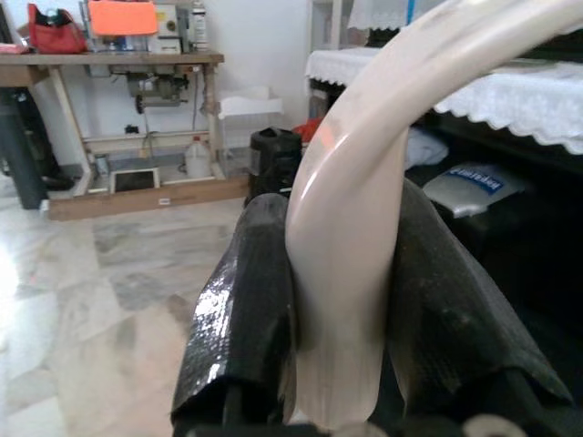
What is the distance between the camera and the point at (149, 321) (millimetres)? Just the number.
1129

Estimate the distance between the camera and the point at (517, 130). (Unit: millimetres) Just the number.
788

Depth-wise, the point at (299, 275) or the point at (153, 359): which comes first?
point at (299, 275)

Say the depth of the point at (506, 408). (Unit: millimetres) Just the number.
71

